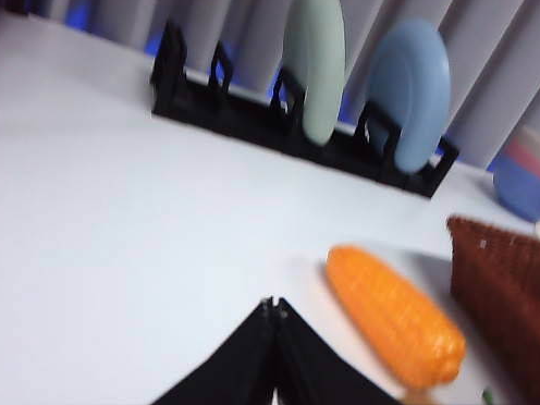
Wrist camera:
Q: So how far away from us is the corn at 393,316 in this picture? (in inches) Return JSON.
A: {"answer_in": 13.2}
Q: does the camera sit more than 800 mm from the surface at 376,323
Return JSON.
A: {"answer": false}
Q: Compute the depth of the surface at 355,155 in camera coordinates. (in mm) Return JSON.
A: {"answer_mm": 676}
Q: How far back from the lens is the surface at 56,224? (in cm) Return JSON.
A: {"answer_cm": 33.2}
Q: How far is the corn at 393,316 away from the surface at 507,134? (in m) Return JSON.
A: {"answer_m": 0.759}
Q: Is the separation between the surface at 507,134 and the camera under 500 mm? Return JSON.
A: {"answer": false}
